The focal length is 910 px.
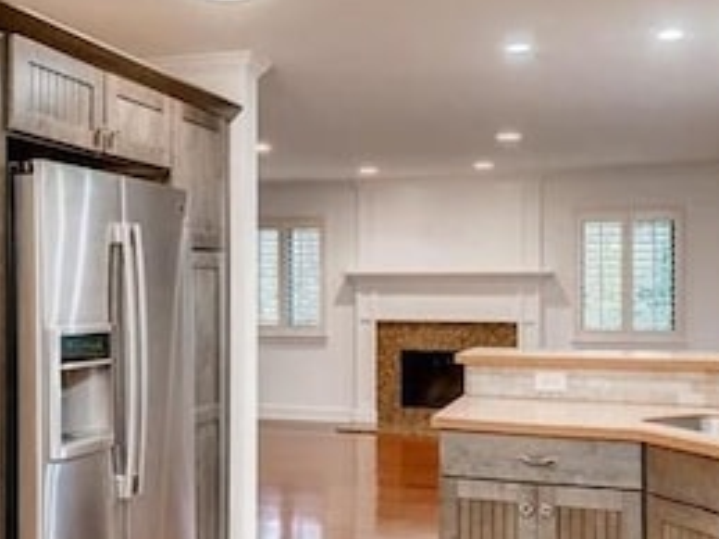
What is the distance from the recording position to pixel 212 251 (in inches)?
160

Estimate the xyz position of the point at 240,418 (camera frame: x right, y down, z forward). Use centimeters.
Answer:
(-56, 70, 422)

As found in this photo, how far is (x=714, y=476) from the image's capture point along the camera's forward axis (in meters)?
2.67

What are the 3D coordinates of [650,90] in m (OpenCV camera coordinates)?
(1.60, -0.98, 5.03)

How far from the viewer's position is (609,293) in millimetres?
8462

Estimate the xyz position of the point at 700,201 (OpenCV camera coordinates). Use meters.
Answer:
(3.05, -0.60, 8.15)

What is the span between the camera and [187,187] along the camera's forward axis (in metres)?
3.82

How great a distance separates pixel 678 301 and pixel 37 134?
6679mm

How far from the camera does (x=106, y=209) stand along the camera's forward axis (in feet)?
9.71

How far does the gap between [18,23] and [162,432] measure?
147 centimetres

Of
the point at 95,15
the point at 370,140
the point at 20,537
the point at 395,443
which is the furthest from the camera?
the point at 395,443

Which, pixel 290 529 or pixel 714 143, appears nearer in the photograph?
pixel 290 529

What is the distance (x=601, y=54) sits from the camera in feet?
13.9

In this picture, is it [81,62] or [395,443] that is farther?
[395,443]

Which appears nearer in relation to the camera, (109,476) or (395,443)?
(109,476)

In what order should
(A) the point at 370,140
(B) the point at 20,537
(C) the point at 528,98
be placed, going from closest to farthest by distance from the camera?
(B) the point at 20,537, (C) the point at 528,98, (A) the point at 370,140

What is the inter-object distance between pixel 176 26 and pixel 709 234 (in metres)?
5.87

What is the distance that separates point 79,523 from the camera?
9.28 feet

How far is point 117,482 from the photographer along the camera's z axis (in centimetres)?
300

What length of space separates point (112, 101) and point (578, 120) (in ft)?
11.7

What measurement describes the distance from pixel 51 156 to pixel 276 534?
9.50 feet

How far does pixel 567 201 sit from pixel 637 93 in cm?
353

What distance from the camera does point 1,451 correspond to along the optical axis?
2664 millimetres
